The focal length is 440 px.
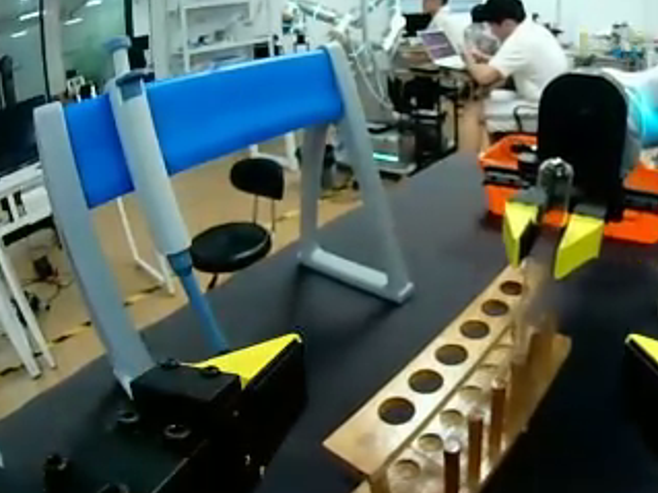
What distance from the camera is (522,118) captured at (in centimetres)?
217.5

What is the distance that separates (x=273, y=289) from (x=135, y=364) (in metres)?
0.266

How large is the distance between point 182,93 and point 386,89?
308.8cm

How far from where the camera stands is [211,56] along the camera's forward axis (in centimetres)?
441.9

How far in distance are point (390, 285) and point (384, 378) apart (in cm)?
12.4

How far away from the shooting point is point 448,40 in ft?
8.769

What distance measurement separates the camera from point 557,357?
1.121 feet

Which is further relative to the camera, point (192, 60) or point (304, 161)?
point (192, 60)

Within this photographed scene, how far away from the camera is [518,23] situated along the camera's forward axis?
1.984 m

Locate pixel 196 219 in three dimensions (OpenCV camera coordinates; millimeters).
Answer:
(-856, -144, 2732)

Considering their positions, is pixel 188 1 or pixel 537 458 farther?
pixel 188 1

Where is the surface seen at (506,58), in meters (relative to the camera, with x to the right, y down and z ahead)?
(0.887, -0.973, 1.980)

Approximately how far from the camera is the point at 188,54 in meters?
4.040

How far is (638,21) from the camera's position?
3493mm

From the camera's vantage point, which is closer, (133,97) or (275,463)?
(133,97)

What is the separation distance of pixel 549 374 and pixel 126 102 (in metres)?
0.380

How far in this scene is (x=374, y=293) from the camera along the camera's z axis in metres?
0.500
